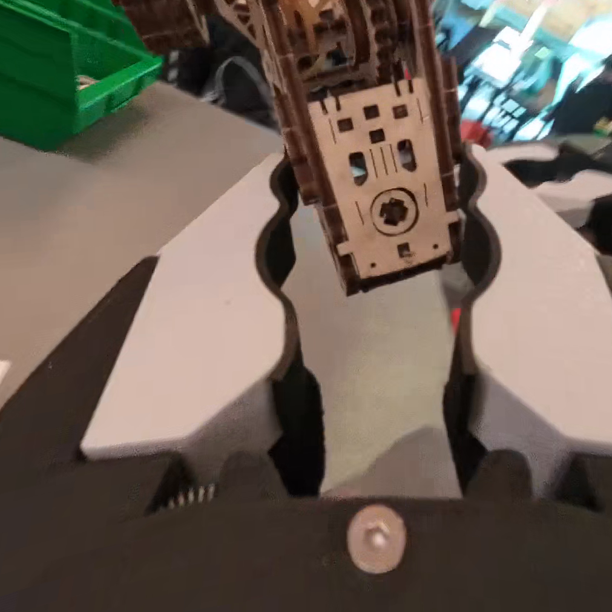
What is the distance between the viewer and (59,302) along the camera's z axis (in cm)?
29.8

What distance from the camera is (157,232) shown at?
379 millimetres

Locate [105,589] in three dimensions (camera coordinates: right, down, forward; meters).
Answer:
(-0.018, 0.025, 0.056)

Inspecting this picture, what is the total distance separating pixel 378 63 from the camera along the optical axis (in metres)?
0.110

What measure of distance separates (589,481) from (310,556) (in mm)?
33

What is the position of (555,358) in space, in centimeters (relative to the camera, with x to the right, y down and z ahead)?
(3.7, 0.7, 7.1)

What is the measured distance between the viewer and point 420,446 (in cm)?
31.9

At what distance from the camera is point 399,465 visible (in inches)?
11.89

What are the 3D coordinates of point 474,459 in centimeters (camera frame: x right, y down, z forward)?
(10.6, 8.9, 31.1)

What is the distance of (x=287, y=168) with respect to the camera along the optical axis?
0.392 feet

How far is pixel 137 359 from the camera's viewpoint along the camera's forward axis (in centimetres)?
8.0

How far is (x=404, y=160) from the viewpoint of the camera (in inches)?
4.67

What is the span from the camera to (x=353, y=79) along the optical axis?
0.378 feet
